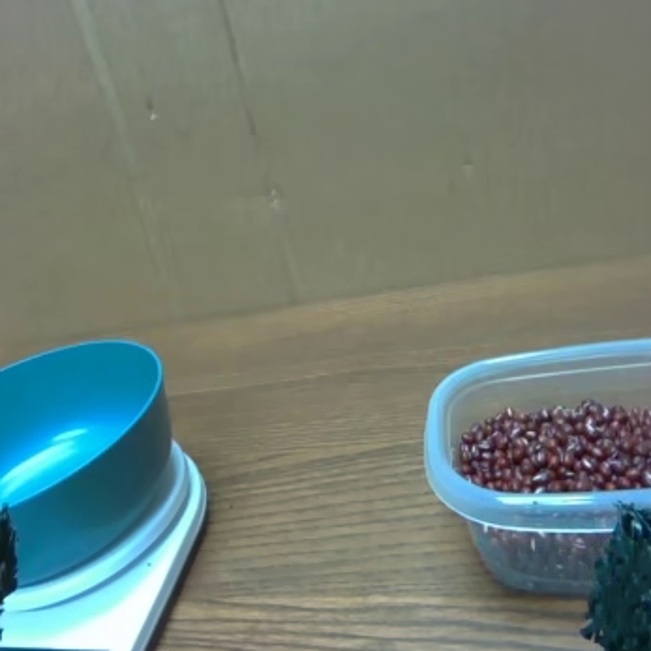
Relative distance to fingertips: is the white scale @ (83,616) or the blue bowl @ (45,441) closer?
The white scale is the nearer one.
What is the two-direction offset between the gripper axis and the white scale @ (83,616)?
Shift 11.7 cm left and 19.1 cm down.
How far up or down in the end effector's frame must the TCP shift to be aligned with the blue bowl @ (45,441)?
It's 17.5 cm down.
